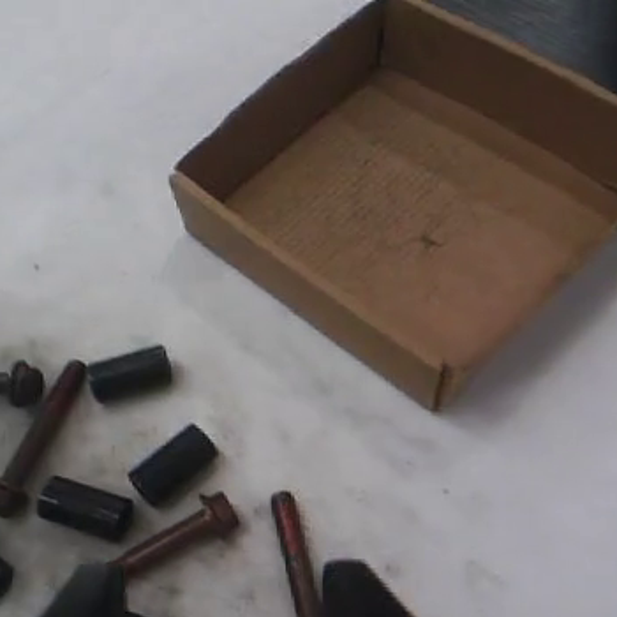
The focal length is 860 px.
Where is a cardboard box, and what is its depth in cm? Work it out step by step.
Location: (413, 184)
Opposite edges: (289, 305), (536, 56)
Apparent span = √((536 − 289)² + (305 − 56)²) = 351 px
Actual span ≈ 15.9 cm
Depth = focal length × actual span ÷ apparent span = 860 × 15.9 ÷ 351 = 39.0 cm
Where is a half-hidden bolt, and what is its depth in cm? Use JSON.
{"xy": [2, 492], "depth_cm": 34.5}
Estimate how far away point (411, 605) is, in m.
0.324
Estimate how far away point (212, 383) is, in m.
0.376
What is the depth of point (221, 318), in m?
0.391
